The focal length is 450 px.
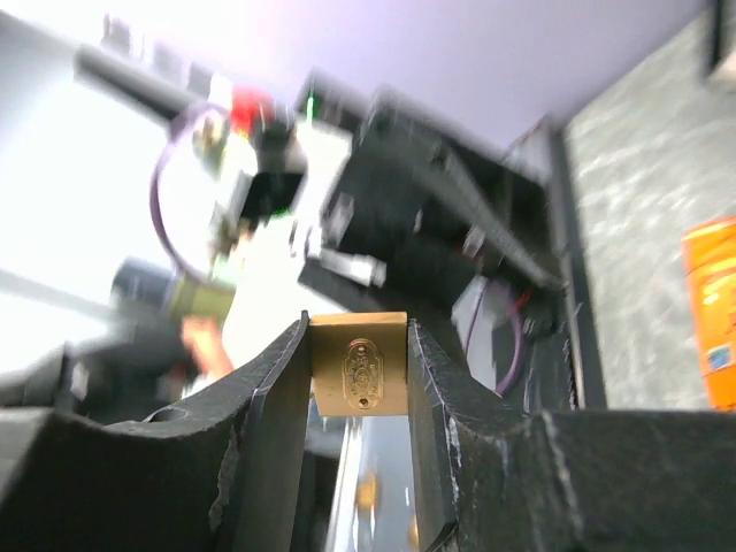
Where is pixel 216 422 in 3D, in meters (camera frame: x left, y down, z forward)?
(0.023, 0.022, 0.066)

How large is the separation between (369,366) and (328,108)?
0.734ft

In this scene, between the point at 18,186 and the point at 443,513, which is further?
the point at 18,186

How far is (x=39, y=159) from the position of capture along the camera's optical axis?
7.307 feet

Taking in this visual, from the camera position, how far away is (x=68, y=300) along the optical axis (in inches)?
93.98

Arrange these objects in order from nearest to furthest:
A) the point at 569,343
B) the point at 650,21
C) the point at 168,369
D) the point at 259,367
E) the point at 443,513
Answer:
the point at 443,513
the point at 259,367
the point at 569,343
the point at 650,21
the point at 168,369

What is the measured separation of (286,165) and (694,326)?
40.7cm

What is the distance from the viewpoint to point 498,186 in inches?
9.21

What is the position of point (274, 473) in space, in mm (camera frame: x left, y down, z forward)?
(21, 41, 92)

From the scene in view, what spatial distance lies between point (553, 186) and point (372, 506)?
0.598m

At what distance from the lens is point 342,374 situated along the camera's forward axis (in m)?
0.146

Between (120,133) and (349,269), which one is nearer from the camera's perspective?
(349,269)

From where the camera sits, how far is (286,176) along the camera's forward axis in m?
0.251

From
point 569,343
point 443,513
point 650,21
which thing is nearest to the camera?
point 443,513

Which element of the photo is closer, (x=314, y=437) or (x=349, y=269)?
(x=349, y=269)

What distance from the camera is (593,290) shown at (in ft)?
1.789

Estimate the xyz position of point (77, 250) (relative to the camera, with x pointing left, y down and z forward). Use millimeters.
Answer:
(1581, -124, 2369)

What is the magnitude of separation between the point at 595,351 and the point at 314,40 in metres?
0.596

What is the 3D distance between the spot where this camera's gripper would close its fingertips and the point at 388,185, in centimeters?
11.8

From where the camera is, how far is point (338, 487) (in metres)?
0.909

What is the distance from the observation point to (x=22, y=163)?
223.0cm

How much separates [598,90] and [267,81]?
538mm

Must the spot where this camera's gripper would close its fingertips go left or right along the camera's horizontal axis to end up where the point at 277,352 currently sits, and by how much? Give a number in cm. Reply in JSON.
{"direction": "left", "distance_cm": 1.9}

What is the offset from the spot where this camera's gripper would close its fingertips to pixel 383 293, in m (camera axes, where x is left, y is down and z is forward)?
(-0.009, -0.007, 0.114)

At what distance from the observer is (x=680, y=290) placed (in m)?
0.449

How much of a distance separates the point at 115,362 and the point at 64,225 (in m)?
1.738

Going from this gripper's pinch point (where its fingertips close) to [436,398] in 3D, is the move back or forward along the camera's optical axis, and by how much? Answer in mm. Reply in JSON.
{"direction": "back", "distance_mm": 67}
